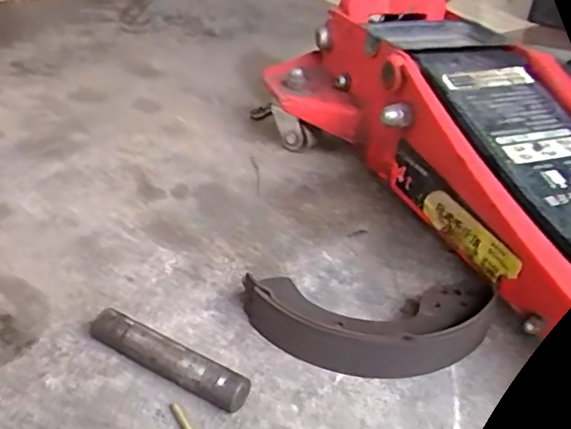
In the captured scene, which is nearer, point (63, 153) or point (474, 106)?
point (474, 106)

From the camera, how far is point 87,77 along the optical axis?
856 millimetres

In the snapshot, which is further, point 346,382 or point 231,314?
point 231,314

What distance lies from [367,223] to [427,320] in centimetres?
16.2

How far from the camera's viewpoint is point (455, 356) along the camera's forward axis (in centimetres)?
43.7

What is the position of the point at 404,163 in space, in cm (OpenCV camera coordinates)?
(12.4, -5.3, 60.9)

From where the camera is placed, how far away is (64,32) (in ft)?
3.322

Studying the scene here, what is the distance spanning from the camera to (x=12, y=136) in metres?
0.690

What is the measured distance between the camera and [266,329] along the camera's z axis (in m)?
0.452

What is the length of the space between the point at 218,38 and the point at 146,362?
2.426 feet

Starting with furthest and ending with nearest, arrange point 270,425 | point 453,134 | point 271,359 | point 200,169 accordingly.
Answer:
1. point 200,169
2. point 453,134
3. point 271,359
4. point 270,425

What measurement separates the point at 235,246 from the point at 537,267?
26.2 cm

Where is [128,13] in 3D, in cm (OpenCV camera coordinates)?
(-29.8, -38.2, 111.2)

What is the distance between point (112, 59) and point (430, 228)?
580mm

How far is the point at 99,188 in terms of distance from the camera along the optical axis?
0.611 meters

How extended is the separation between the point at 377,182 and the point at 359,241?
11.1 cm

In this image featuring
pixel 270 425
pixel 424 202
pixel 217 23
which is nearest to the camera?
pixel 270 425

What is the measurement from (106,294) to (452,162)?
31.6 cm

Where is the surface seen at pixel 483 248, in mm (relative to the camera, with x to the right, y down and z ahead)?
(173, 30, 512)

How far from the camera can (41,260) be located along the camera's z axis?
506mm

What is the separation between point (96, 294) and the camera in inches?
19.10

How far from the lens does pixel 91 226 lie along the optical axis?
559 mm
